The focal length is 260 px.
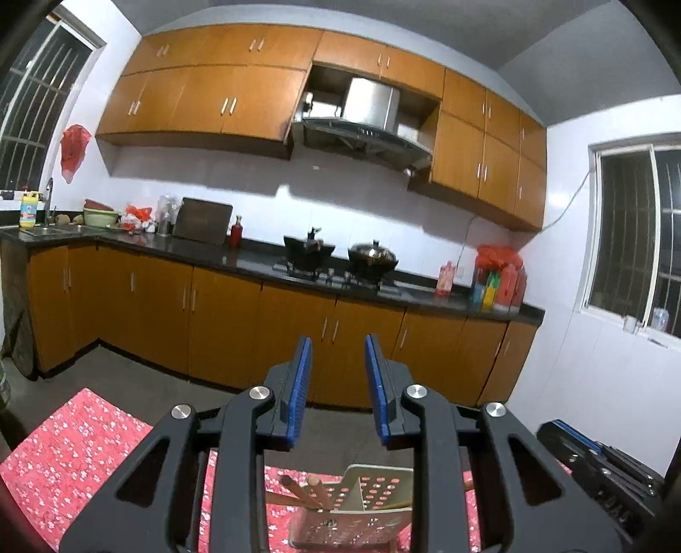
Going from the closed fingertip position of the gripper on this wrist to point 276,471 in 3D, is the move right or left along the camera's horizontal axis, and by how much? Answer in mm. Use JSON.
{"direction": "left", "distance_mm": 103}

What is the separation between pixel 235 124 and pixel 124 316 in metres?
1.348

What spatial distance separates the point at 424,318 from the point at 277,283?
2.680ft

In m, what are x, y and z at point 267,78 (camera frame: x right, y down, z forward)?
(-0.454, -1.250, 1.263)

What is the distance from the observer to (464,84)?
4.621 ft

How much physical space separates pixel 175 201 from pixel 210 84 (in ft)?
2.842

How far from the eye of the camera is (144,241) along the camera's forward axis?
1248 mm

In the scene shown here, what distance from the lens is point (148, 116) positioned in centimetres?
118.9

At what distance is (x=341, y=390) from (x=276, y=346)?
46.2 cm

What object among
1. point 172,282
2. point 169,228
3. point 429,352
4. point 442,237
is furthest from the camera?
point 442,237

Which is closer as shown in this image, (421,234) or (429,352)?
(429,352)

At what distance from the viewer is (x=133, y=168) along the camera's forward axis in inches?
61.20

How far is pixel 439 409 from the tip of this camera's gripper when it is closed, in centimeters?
6.9

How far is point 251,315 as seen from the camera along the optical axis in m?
1.280

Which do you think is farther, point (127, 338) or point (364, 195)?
point (364, 195)

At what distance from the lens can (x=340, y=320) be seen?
4.413ft

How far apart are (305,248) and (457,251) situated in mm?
1272

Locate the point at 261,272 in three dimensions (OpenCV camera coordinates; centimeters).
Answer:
(-38.8, -1.7, 126.3)

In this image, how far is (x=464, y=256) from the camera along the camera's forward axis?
6.563ft

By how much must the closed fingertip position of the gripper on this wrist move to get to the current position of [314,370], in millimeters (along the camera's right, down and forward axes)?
(-136, 481, 1244)

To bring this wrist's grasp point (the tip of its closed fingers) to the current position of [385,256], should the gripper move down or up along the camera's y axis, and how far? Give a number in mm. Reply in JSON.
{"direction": "up", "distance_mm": 150}

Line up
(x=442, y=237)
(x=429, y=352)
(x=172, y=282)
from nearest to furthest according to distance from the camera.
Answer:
(x=172, y=282) < (x=429, y=352) < (x=442, y=237)

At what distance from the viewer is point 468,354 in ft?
4.895

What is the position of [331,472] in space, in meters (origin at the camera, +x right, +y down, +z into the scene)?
(-0.035, 0.888, 0.946)

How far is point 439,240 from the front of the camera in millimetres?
1953

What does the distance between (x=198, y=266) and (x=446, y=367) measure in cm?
154.8

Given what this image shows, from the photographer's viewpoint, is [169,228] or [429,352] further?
[169,228]
